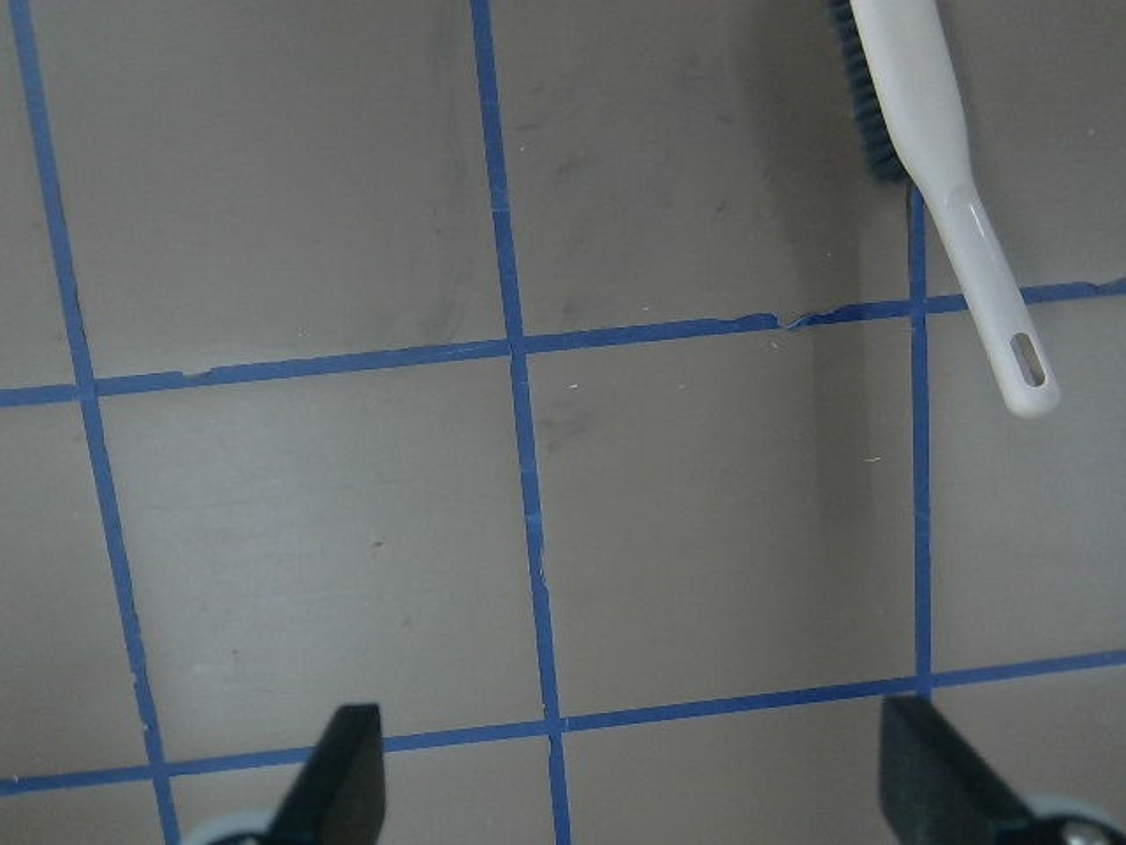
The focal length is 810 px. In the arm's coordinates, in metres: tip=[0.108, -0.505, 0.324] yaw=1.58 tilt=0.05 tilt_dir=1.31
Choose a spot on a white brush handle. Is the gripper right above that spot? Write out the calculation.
White brush handle: pixel (901, 30)
Going straight down, the gripper lands at: (563, 463)
Offset right in the image ≈ 0.169 m
Offset up in the image ≈ 0.223 m
Image right, in the arm's axes = (cos(yaw), sin(yaw)) = (cos(1.58), sin(1.58)) = (-0.009, 1.000)
Image up, in the arm's axes = (-sin(yaw), cos(yaw)) = (-1.000, -0.009)
Move = offset right * image right + offset up * image up = 0.169 * (-0.009, 1.000) + 0.223 * (-1.000, -0.009) = (-0.225, 0.167) m
Target = tip + move = (0.108, -0.505) + (-0.225, 0.167) = (-0.117, -0.338) m
Distance to move = sqrt((-0.225)^2 + 0.167^2) = 0.280 m
Lined up (within 0.02 m)? 0.280 >= 0.02, so no
